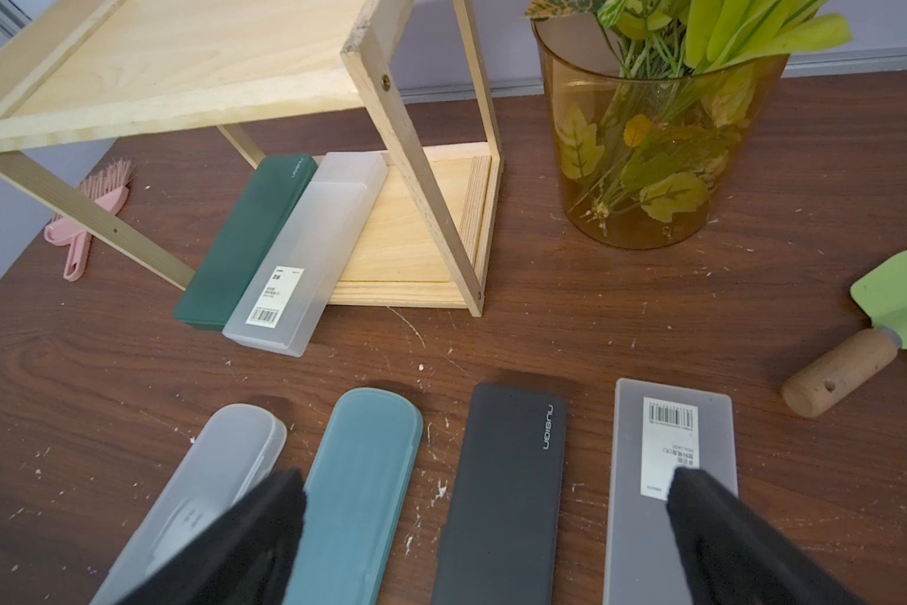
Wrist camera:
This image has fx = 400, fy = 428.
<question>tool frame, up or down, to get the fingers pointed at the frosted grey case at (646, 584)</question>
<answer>down</answer>
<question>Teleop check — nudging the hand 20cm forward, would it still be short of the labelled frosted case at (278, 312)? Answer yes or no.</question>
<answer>yes</answer>
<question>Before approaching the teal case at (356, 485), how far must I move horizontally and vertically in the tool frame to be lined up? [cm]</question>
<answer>left 8.3cm, then down 17.8cm</answer>
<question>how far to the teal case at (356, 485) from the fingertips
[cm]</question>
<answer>approx. 23.6cm</answer>
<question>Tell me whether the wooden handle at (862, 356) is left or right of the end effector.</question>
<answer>right</answer>
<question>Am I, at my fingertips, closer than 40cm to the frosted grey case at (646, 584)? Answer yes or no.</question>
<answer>yes</answer>
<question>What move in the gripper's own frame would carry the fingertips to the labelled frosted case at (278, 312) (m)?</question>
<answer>left 0.172m, then down 0.105m, then forward 0.238m</answer>
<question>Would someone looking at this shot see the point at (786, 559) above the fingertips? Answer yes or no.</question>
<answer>no</answer>
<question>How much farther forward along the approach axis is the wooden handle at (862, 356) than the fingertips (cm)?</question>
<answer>approx. 13.9cm</answer>
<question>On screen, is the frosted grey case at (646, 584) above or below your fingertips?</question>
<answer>below</answer>
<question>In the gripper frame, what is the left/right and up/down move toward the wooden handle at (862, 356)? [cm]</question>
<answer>right 24.8cm, then down 7.0cm</answer>
